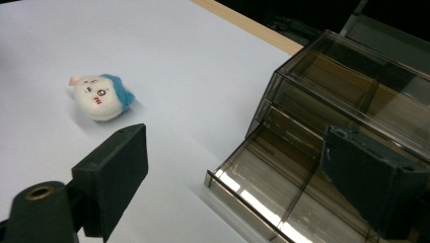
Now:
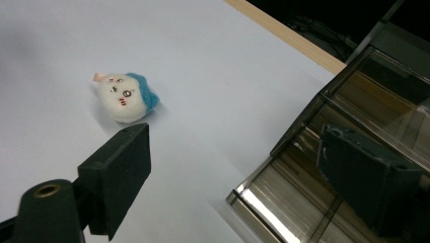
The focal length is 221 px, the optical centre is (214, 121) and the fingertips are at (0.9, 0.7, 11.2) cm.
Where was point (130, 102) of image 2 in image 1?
[105, 101]
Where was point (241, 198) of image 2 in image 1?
[219, 181]
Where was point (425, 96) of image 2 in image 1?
[379, 70]
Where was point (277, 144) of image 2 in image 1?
[250, 127]
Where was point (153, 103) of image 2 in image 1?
[128, 101]
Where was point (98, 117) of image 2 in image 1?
[76, 118]
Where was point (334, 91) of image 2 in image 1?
[291, 69]
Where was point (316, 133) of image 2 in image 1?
[282, 111]
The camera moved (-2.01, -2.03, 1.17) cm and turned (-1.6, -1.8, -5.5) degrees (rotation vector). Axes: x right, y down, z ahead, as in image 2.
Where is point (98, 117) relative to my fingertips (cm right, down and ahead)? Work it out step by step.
Same point in image 1: (76, 118)
Lens distortion: small
Without the rotation = (76, 118) rotated by (1.6, 1.8, 5.5) degrees = (86, 99)
Shift in y = 99 - 117 = -18 px
Pixels from centre = 99 - 121 = -22 px
Depth = (focal length * move down - pixels from centre * move ahead) / shift = (221 * (-2.03) - (-22) * 1.17) / (-18) = (-448.63 - (-25.74)) / (-18) = -422.89 / (-18) = 23.5 cm
Right of the camera = (x - centre x) * depth / focal length = (98 - 214) * 23.5 / 221 = -12.3 cm
Down from the camera = (y - centre y) * depth / focal length = (117 - 121) * 23.5 / 221 = -0.4 cm
Offset = (right, down, depth) - fingertips = (-12.3, -0.4, 23.5) - (0.9, 0.7, 11.2) = (-13.2, -1.1, 12.3) cm
If I closed now, would that point be between the fingertips? no
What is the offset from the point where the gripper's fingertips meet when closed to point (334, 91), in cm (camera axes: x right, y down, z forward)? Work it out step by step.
Same point in image 1: (291, 69)
Lens distortion: small
Without the rotation = (291, 69) rotated by (1.6, 1.8, 5.5) degrees = (304, 70)
Shift in x = 304 - 334 = -30 px
Pixels from centre = 304 - 214 = 90 px
Depth = (focal length * move right - pixels from centre * move ahead) / shift = (221 * (-2.01) - 90 * 1.17) / (-30) = (-444.21 - 105.3) / (-30) = -549.51 / (-30) = 18.3 cm
Right of the camera = (x - centre x) * depth / focal length = (334 - 214) * 18.3 / 221 = 9.9 cm
Down from the camera = (y - centre y) * depth / focal length = (91 - 121) * 18.3 / 221 = -2.5 cm
Offset = (right, down, depth) - fingertips = (9.9, -2.5, 18.3) - (0.9, 0.7, 11.2) = (9.0, -3.2, 7.1) cm
If I closed now, would that point be between the fingertips? no
